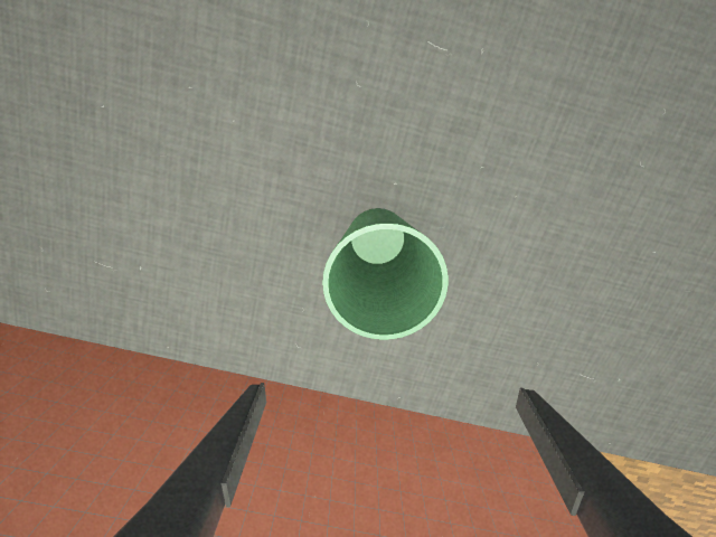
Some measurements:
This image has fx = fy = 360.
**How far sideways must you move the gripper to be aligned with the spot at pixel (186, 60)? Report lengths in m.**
Left 0.136 m.

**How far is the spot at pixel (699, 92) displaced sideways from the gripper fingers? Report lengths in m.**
Right 0.230 m.

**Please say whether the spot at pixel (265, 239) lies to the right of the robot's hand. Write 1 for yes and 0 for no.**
0

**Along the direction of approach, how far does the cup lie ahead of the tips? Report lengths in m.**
0.157 m.

